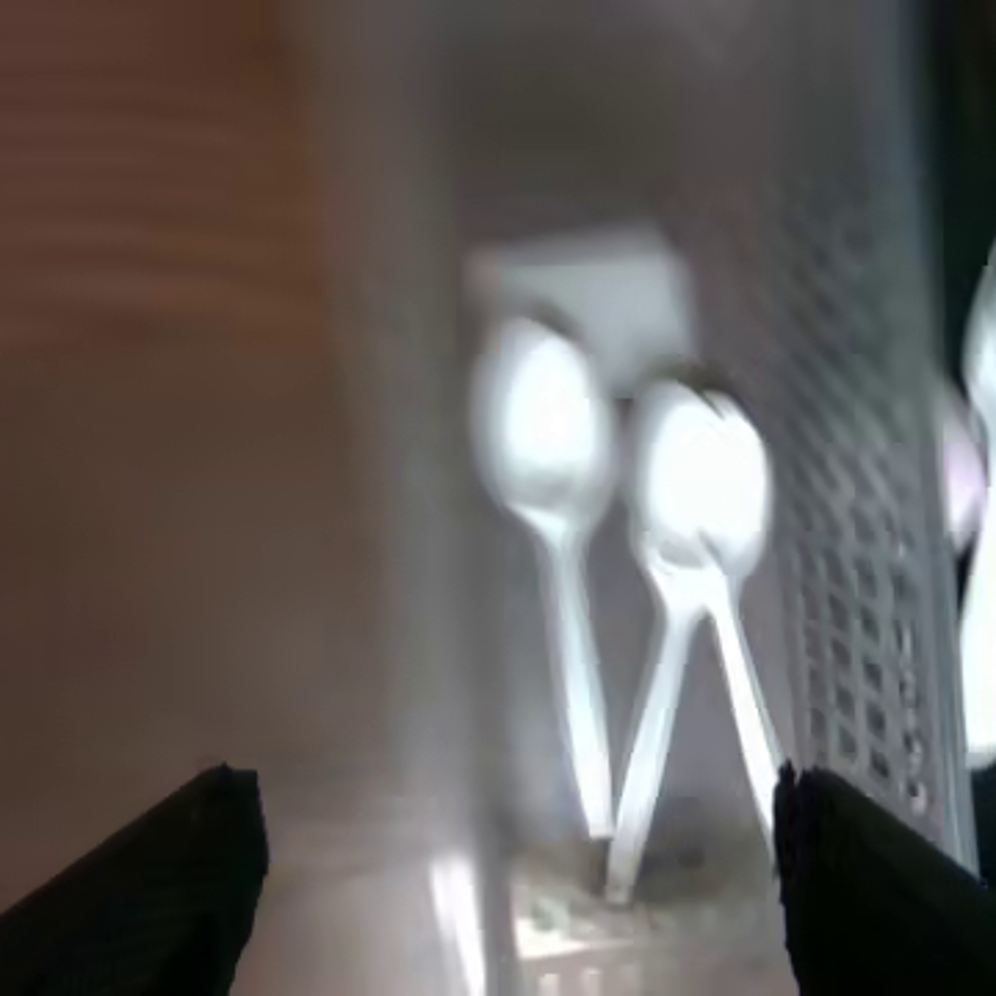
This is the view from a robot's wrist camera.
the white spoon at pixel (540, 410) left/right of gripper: Right.
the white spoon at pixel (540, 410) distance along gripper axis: 8.4 inches.
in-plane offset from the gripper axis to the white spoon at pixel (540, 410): Right by 0.4 inches, down by 1.3 inches.
